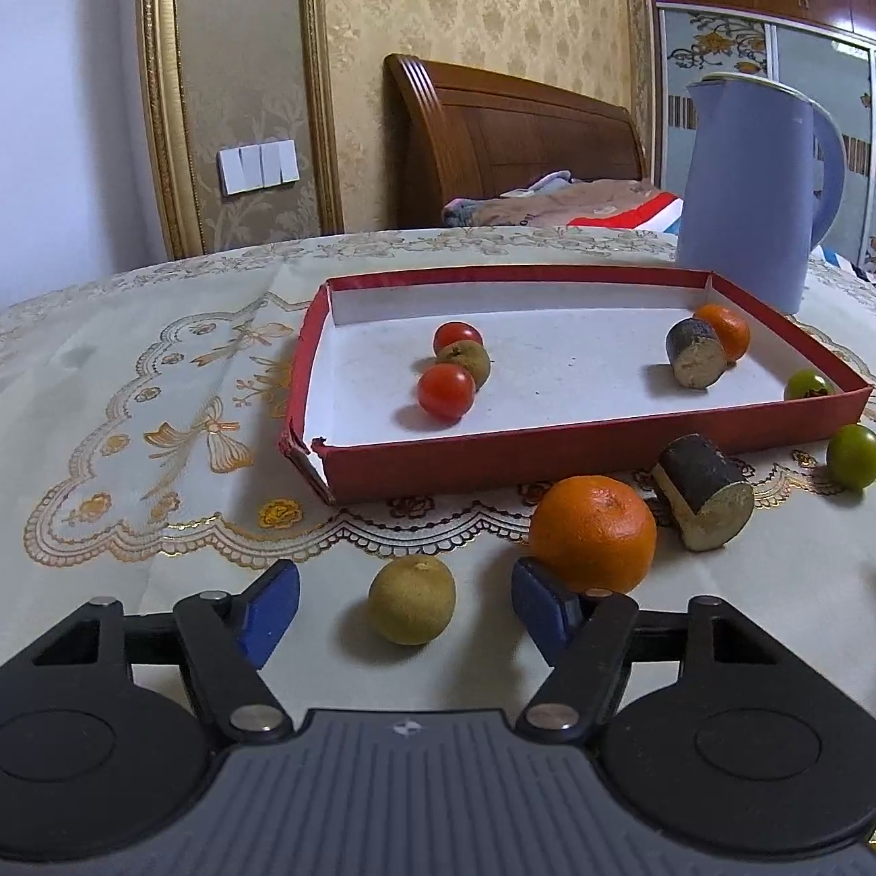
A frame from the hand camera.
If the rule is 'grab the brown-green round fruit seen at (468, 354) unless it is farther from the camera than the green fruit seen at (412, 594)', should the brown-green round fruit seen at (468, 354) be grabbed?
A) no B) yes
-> A) no
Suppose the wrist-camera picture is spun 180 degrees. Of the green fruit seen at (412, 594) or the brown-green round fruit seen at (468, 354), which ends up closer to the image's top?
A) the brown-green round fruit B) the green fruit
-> B) the green fruit
